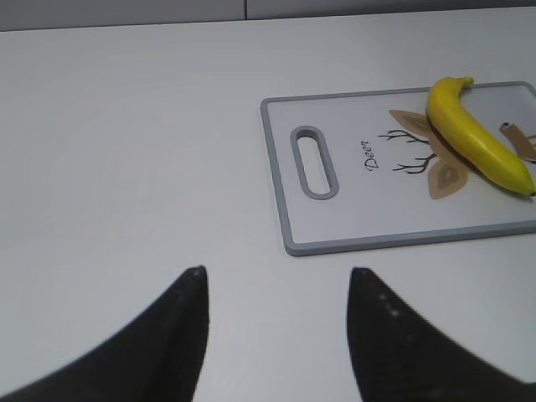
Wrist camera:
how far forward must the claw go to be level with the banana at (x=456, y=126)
34.4 cm

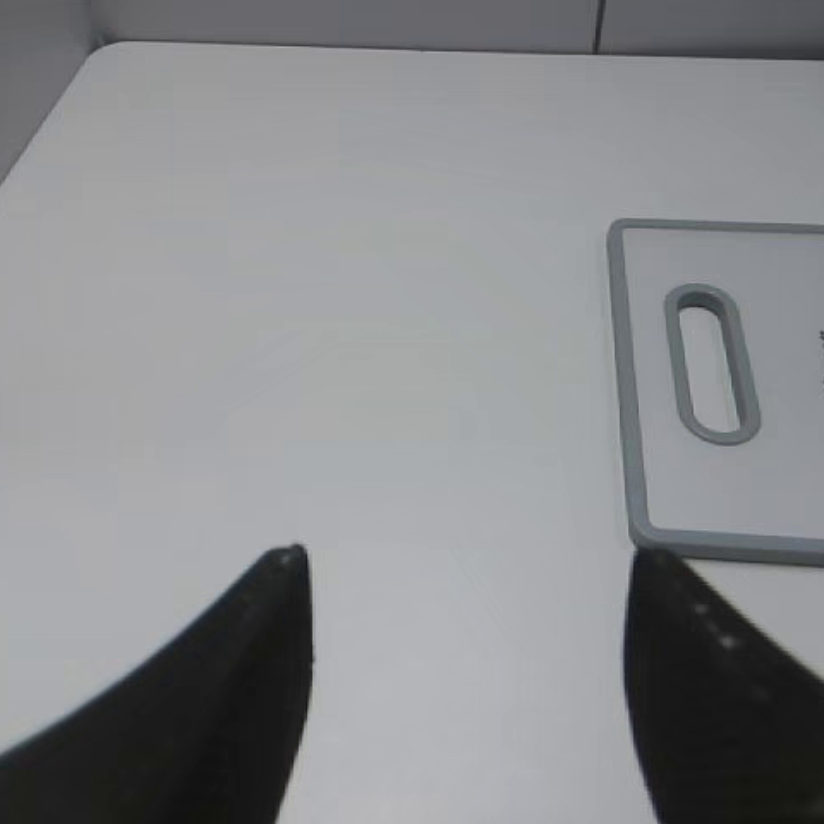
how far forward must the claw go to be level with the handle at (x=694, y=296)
36.2 cm

